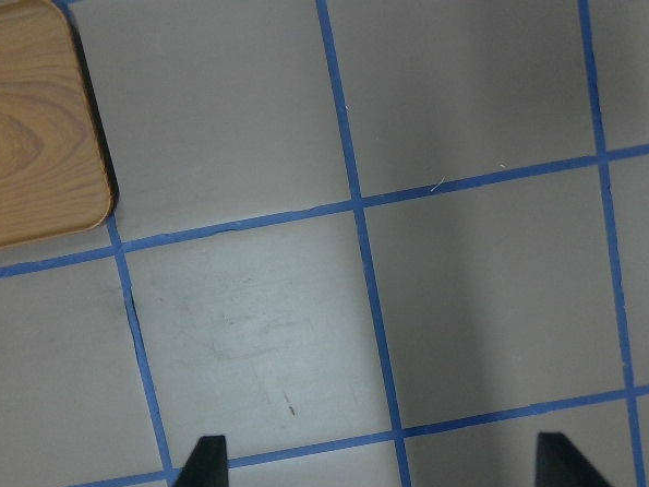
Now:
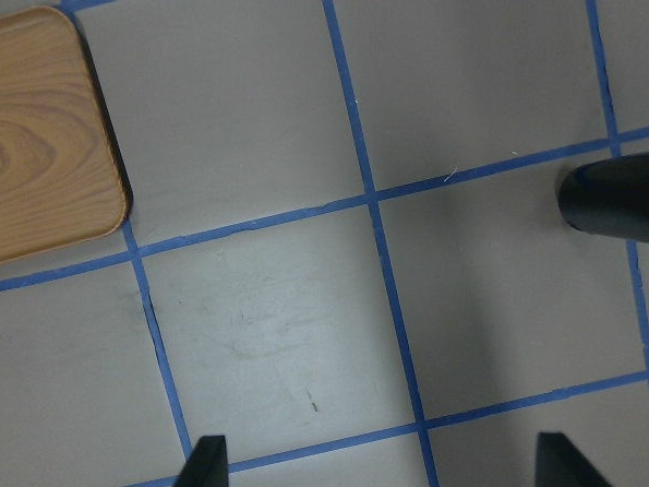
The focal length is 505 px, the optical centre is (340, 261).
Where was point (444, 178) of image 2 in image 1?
[431, 188]
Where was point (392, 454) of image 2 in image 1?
[367, 462]
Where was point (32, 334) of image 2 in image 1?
[11, 325]
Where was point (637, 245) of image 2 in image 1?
[621, 265]
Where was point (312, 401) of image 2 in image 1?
[289, 404]
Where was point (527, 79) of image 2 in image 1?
[518, 92]
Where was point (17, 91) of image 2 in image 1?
[7, 81]
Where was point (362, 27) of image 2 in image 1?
[356, 33]
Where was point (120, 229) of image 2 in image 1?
[104, 224]
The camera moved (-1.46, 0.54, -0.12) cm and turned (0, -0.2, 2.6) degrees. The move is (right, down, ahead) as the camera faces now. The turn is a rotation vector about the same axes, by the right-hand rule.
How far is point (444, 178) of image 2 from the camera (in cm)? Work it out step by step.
Same point in image 1: (431, 188)
Lens distortion: small
With the camera's turn undone = (431, 188) rotated by (0, 0.2, -2.6) degrees = (429, 184)
Shift in x = 429 − 444 = -15 px
Pixels from centre = 429 − 340 = 89 px
Depth = (focal length × move right − pixels from centre × move ahead) / shift = (505 × (-1.46) − 89 × (-0.12)) / (-15) = (-737.3 − (-10.68)) / (-15) = -726.62 / (-15) = 48.4 cm
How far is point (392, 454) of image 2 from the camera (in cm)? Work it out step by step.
Same point in image 1: (367, 462)
Lens distortion: small
With the camera's turn undone = (367, 462) rotated by (0, 0.2, -2.6) degrees = (378, 461)
Shift in x = 378 − 392 = -14 px
Pixels from centre = 378 − 340 = 38 px
Depth = (focal length × move right − pixels from centre × move ahead) / shift = (505 × (-1.46) − 38 × (-0.12)) / (-14) = (-737.3 − (-4.56)) / (-14) = -732.74 / (-14) = 52.3 cm
